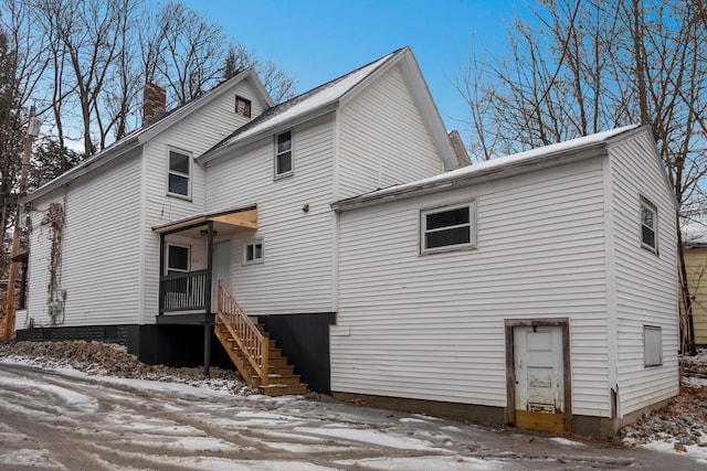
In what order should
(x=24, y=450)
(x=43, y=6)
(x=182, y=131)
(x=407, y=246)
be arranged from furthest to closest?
(x=43, y=6) → (x=182, y=131) → (x=407, y=246) → (x=24, y=450)

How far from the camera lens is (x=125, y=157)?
15.7m

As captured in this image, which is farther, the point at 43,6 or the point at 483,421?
the point at 43,6

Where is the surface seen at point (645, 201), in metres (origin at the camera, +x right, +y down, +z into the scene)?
(5.29, -0.62, 10.55)

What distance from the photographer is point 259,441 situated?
7.46 m

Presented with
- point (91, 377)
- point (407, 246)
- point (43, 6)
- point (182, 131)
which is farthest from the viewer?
point (43, 6)

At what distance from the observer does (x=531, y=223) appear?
9.38m

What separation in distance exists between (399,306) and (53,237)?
12789mm

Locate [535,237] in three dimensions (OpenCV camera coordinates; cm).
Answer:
(290, 4, 931)

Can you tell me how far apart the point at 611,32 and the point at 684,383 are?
33.6ft

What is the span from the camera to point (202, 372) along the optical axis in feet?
45.4

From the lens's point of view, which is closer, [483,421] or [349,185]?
[483,421]

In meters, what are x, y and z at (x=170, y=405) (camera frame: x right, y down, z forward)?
(-3.13, 2.91, 9.98)

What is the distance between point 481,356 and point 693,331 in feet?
35.6

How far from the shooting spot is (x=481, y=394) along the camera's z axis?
956 centimetres

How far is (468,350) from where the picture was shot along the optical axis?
32.3 ft

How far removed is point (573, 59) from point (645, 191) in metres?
9.74

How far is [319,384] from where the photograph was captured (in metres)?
12.2

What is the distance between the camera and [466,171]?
10.4 metres

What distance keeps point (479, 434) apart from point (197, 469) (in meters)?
4.27

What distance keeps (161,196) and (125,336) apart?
3.71m

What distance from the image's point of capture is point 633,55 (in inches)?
667
